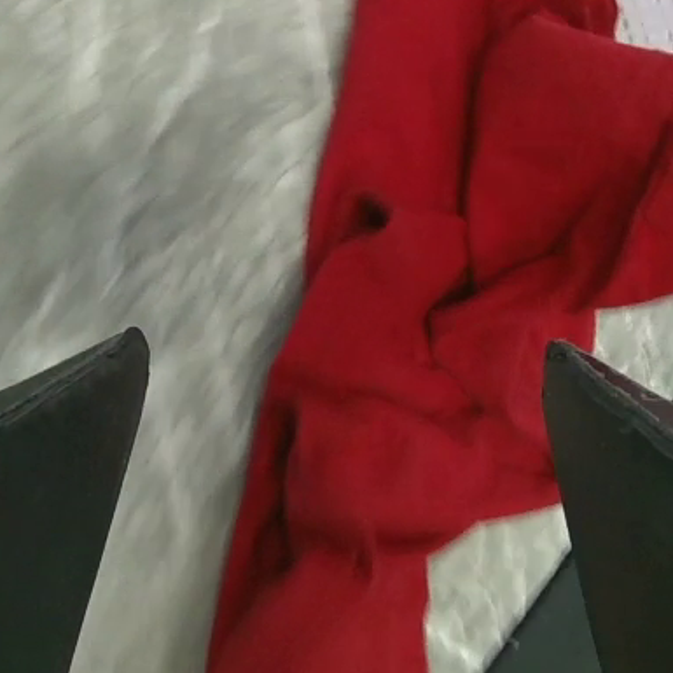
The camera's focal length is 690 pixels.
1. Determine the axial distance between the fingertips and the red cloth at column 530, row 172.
about 167mm
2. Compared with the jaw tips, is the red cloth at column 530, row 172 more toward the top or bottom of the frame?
top
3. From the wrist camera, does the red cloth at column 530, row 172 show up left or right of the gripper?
right
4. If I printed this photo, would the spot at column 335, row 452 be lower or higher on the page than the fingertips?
lower
